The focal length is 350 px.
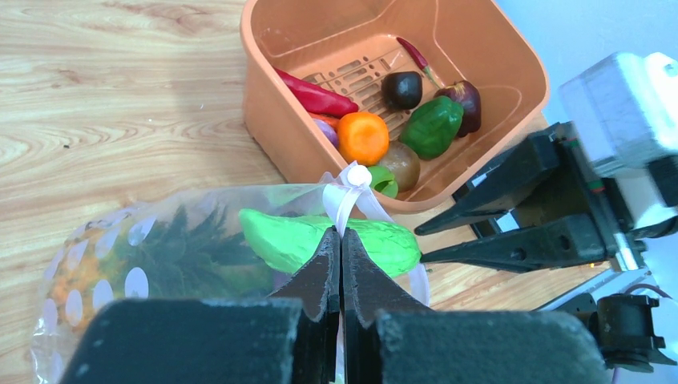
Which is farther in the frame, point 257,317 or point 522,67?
point 522,67

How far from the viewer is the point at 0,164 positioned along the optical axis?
35.3 centimetres

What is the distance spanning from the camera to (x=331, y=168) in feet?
1.034

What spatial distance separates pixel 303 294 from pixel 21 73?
0.490m

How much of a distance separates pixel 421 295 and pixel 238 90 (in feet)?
1.217

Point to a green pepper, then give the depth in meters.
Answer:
(432, 127), 0.477 meters

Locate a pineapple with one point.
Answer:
[159, 256]

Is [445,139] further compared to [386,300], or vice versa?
[445,139]

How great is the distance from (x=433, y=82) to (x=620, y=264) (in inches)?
19.31

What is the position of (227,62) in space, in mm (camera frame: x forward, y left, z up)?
(491, 158, 183)

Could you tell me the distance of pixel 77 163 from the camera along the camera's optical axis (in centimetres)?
37.8

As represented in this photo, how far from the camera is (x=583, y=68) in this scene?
0.706 meters

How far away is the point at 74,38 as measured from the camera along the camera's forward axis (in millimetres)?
426

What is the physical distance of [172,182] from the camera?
40.8 cm

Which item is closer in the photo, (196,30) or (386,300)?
(386,300)

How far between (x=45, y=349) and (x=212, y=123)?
288mm

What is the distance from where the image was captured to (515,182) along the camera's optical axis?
0.195 m

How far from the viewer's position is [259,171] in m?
0.452

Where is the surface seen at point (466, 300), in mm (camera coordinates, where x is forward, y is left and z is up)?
(497, -186, -158)
